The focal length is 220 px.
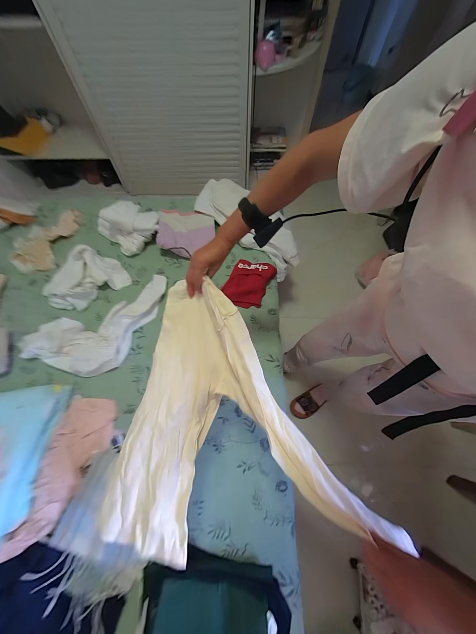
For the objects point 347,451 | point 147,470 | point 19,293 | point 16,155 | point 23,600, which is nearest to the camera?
point 147,470

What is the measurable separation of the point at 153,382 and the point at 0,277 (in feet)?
3.31

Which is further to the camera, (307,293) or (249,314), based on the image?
(307,293)

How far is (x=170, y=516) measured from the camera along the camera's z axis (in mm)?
473

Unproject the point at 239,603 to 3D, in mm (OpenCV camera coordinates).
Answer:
(3, 637, 492)

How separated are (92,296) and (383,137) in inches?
40.89

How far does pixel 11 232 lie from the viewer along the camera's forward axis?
43.58 inches

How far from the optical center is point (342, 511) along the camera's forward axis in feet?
1.23

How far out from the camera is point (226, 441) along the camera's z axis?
0.73 m

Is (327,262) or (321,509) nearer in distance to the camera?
(321,509)

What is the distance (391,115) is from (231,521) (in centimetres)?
91.0

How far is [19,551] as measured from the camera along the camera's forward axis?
1.902 ft

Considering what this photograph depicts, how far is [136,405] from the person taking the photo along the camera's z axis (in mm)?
766

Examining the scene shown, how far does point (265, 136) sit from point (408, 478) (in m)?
2.50

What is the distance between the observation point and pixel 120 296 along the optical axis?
97.3 cm

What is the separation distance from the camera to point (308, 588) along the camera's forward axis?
1.01 metres

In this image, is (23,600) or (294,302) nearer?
(23,600)

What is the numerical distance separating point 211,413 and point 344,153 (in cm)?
57.2

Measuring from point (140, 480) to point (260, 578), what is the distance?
41.1 cm

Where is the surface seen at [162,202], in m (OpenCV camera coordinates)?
(-0.413, -0.624, 1.211)

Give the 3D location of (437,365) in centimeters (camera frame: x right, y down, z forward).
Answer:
(32.0, 7.8, 35.5)

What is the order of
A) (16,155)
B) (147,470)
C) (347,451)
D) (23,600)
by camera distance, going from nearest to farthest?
(147,470) → (23,600) → (347,451) → (16,155)

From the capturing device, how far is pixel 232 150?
62.23 inches
